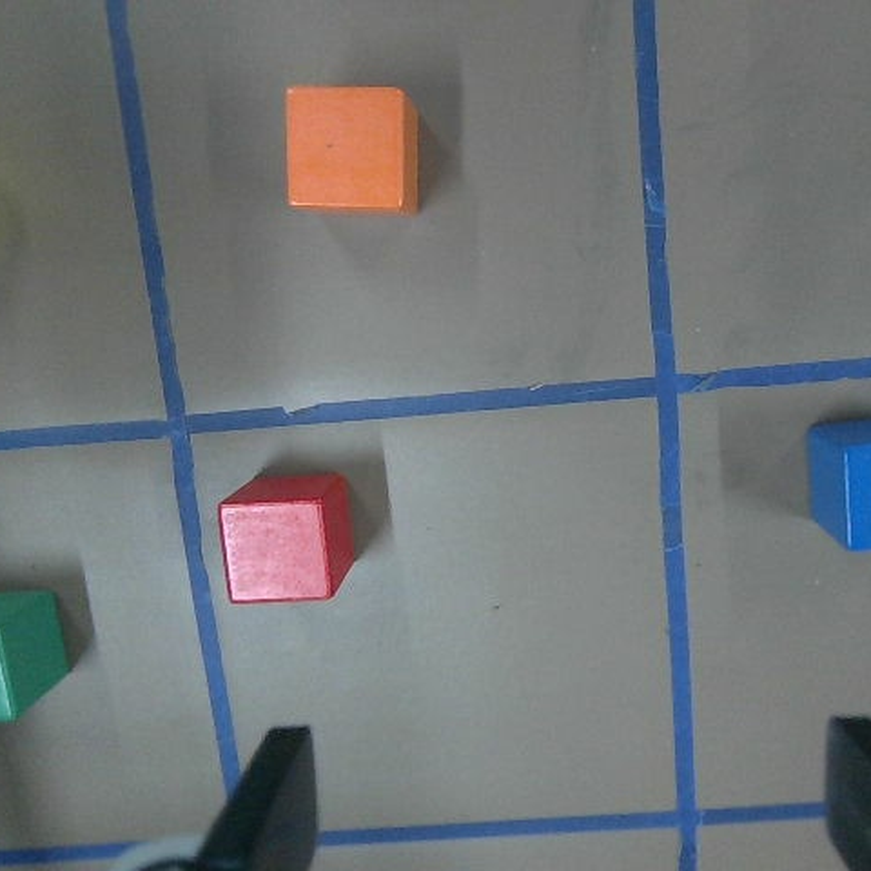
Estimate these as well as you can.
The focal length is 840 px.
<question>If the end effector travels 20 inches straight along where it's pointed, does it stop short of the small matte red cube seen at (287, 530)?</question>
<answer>No</answer>
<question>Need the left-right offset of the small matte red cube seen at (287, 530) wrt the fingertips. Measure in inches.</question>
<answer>Left by 4.3 inches</answer>
